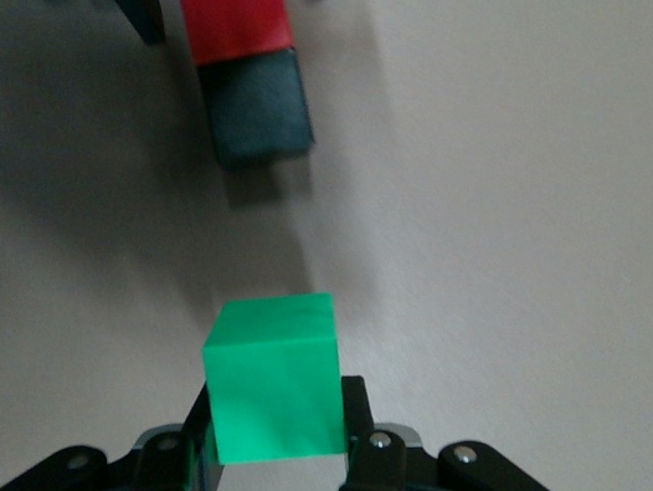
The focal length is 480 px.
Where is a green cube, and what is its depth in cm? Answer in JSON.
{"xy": [271, 351], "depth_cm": 12.6}
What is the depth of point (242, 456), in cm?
12.9
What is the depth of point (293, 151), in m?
0.162
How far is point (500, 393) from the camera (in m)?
0.213
